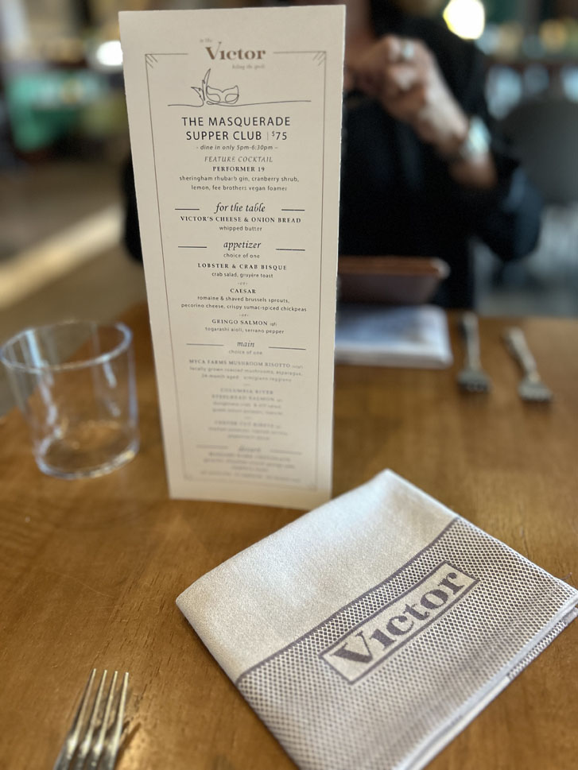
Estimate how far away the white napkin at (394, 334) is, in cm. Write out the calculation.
Edges: (335, 339), (450, 339)
Actual size ~ 14.3 cm
Apparent size = 450 - 335 = 115 px
Focal length ~ 580 px
Distance = focal length * actual size / apparent size = 580 * 14.3 / 115 = 72.1 cm
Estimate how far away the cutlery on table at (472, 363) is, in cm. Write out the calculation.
Edges: (473, 313), (473, 393)
Actual size ~ 9.3 cm
Apparent size = 393 - 313 = 80 px
Distance = focal length * actual size / apparent size = 580 * 9.3 / 80 = 67.4 cm
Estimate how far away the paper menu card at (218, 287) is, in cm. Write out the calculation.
Edges: (234, 9), (231, 503)
Actual size ~ 33.2 cm
Apparent size = sqrt((234 - 231)**2 + (503 - 9)**2) = 494 px
Distance = focal length * actual size / apparent size = 580 * 33.2 / 494 = 39.0 cm
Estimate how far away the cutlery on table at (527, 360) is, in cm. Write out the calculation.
Edges: (507, 328), (542, 403)
Actual size ~ 9.4 cm
Apparent size = sqrt((542 - 507)**2 + (403 - 328)**2) = 83 px
Distance = focal length * actual size / apparent size = 580 * 9.4 / 83 = 65.7 cm
